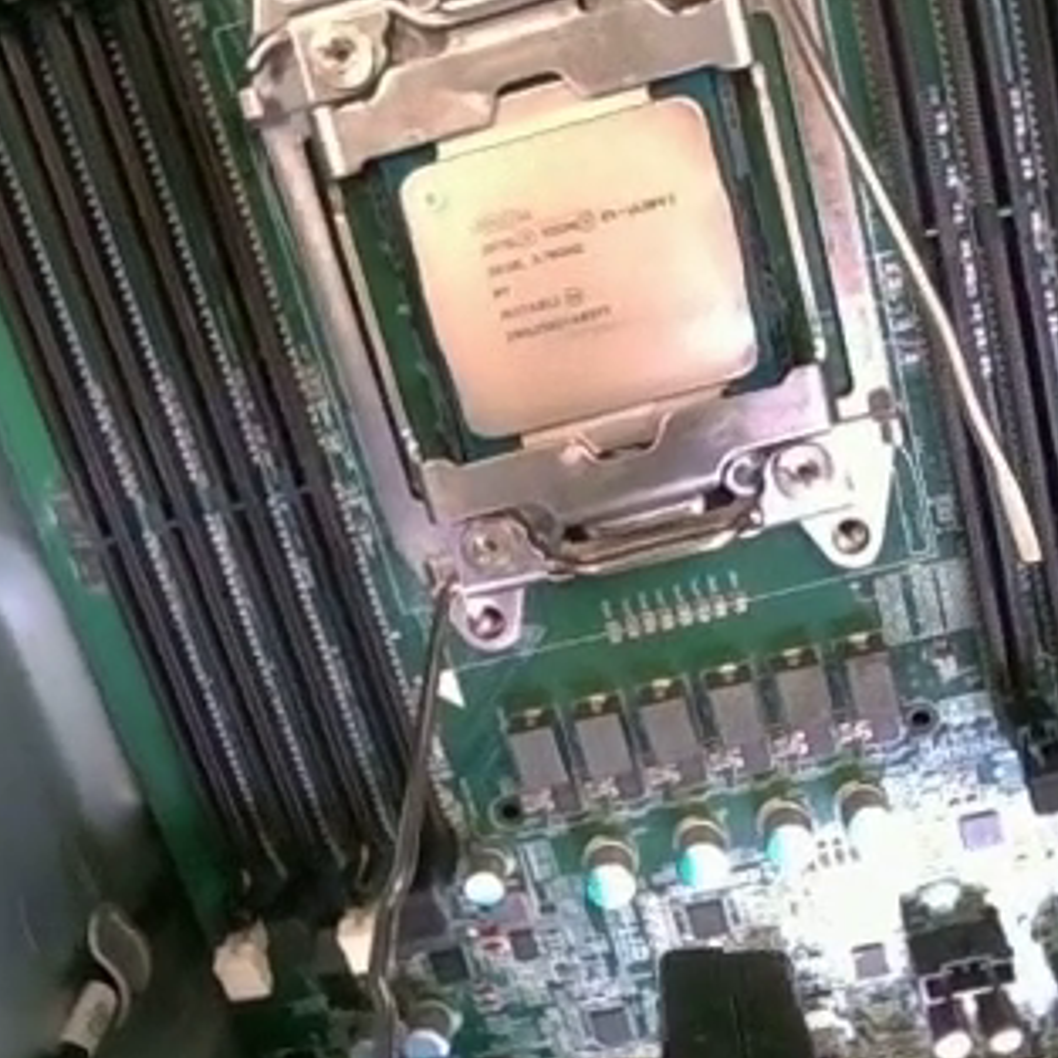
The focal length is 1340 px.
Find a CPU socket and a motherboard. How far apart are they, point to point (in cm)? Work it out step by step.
CPU socket: at (556, 157), depth ~ 17.6 cm
Motherboard: at (799, 292), depth ~ 18.3 cm
Gap in the image plane ~ 3.7 cm
Depth gap = 18.3 - 17.6 = 0.7 cm
Straight-line distance = sqrt(gap in the image plane**2 + depth gap**2) = sqrt(3.7**2 + 0.7**2) = 3.8 cm
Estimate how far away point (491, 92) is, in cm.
17.4
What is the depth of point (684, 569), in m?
0.20
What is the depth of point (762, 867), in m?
0.22
